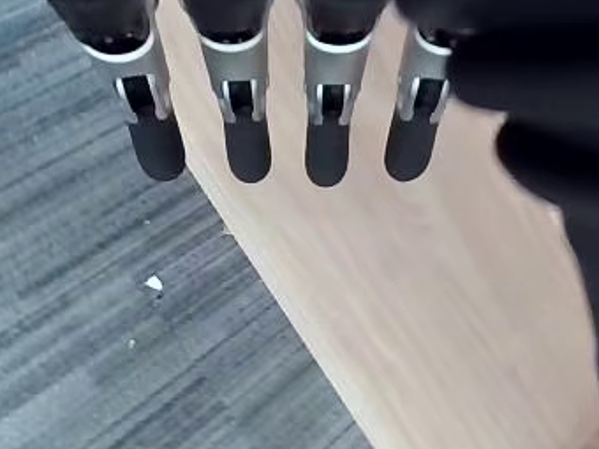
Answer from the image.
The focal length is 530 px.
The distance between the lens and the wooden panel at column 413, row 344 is 603 mm.
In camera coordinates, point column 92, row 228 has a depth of 570 mm.
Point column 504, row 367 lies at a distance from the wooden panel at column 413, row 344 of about 133 mm.
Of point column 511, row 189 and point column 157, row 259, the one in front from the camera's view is point column 157, row 259.
